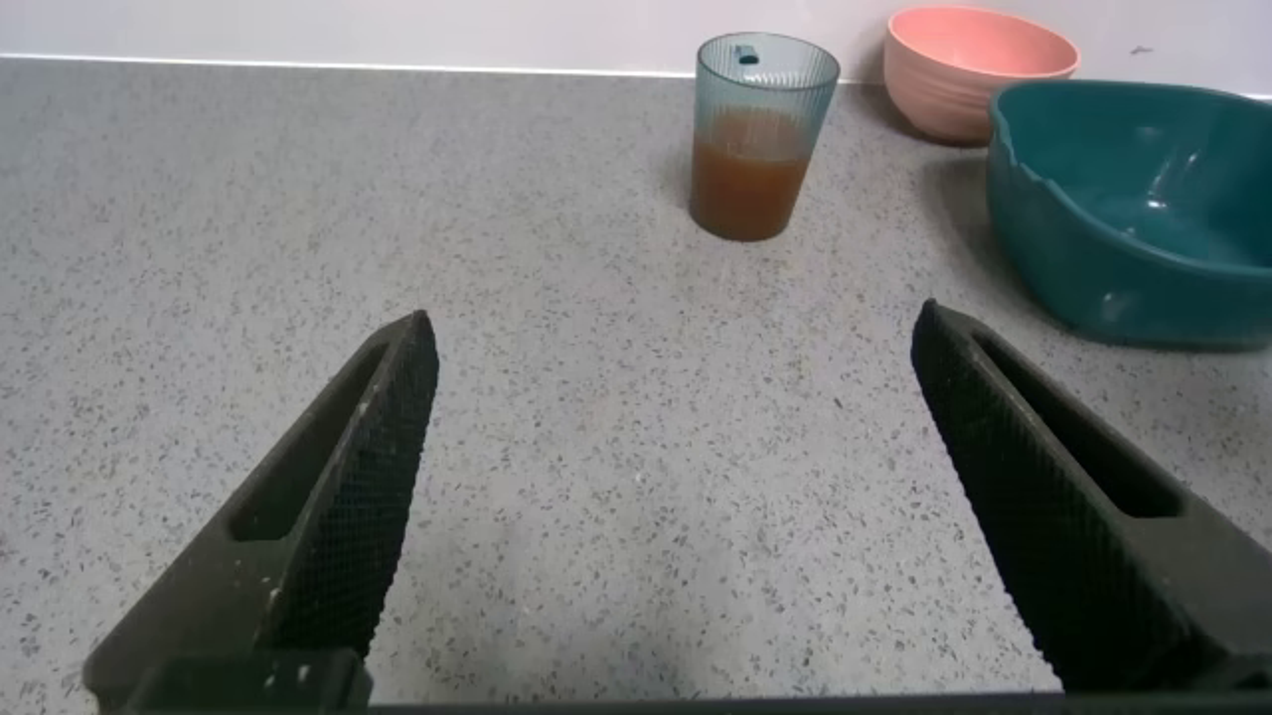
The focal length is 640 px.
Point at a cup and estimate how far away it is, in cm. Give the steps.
Position in the image: (766, 136)
Edge pixels: (694, 131), (816, 143)
Size in pixels = √((816 - 694)² + (143 - 131)²) = 123 px
Real size ≈ 7.5 cm
Depth = focal length × real size / size in pixels = 640 × 7.5 / 123 = 39.0 cm
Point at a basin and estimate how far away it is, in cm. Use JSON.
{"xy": [1141, 209], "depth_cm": 46.5}
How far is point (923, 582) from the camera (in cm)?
26.7
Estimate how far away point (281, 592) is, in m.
0.068
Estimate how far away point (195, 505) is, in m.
0.279
